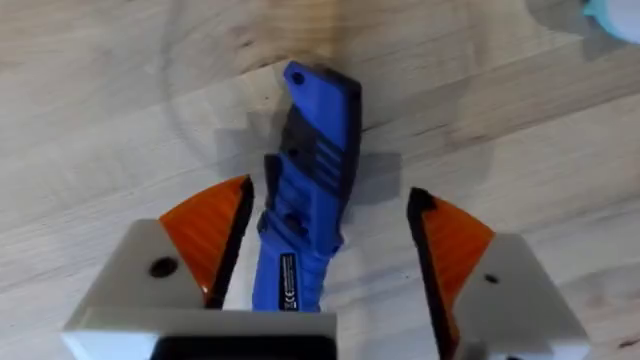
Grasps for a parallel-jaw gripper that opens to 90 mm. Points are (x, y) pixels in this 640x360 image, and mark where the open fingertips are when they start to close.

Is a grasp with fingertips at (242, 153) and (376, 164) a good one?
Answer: Yes

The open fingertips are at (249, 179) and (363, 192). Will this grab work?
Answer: Yes

